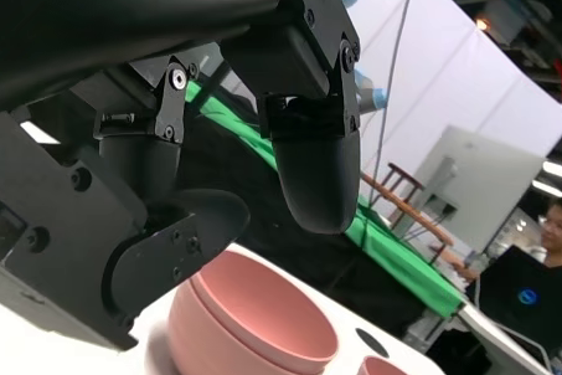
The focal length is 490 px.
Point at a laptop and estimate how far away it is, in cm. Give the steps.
Position in the image: (524, 298)
Edge pixels: (515, 330), (552, 274)
Size in pixels = sqrt((552 - 515)**2 + (330 - 274)**2) = 67 px
Actual size ~ 22.4 cm
Depth = focal length * actual size / size in pixels = 490 * 22.4 / 67 = 163.8 cm
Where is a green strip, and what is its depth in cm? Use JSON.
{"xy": [386, 250], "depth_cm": 114.4}
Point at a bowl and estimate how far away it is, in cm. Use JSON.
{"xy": [256, 304], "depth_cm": 40.6}
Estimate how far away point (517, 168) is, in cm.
165.3
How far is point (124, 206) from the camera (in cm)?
9.7
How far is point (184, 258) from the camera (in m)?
0.112
